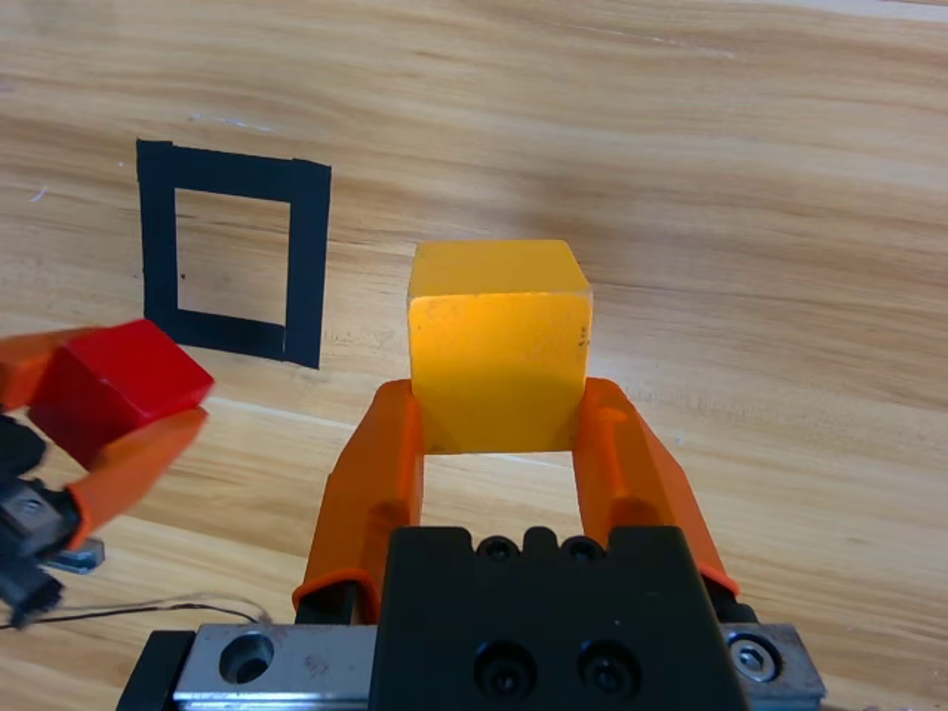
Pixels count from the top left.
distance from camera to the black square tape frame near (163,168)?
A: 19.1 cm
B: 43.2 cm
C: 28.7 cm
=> C
